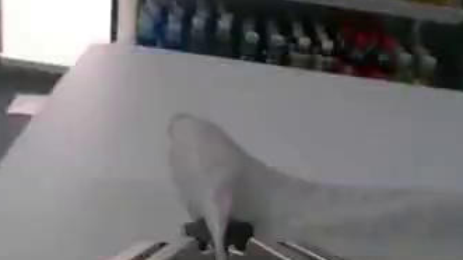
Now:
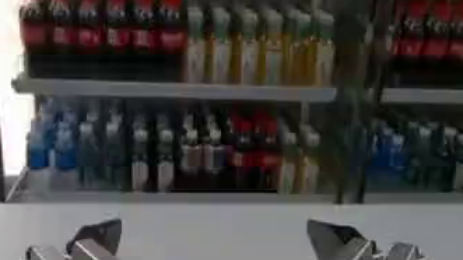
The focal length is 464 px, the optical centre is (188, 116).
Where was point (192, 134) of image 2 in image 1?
[304, 42]
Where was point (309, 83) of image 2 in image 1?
[439, 1]
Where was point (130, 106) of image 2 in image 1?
[239, 10]
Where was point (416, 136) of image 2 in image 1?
out of view
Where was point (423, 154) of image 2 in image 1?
out of view
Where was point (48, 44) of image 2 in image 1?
out of view
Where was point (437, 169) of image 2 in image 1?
out of view
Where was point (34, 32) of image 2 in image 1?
out of view
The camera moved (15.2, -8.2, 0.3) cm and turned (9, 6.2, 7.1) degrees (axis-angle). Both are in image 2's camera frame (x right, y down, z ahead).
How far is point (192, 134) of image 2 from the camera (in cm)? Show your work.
Same point in image 1: (304, 42)
Lens distortion: small
With the camera's turn undone = (304, 42) rotated by (-9, -6.2, -7.1) degrees = (245, 106)
Disparity in x = 245 - 192 = 53 px
Pixels from centre = 245 - 188 = 57 px
Depth = (focal length * move right - pixels from centre * move ahead) / disparity = (464 * 15.2 - 57 * 0.3) / 53 = (7052.8 - 17.1) / 53 = 7035.7 / 53 = 132.7 cm
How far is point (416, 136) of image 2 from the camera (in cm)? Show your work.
Same point in image 1: out of view, so can't triangulate
Depth by eye ~ 138.0 cm
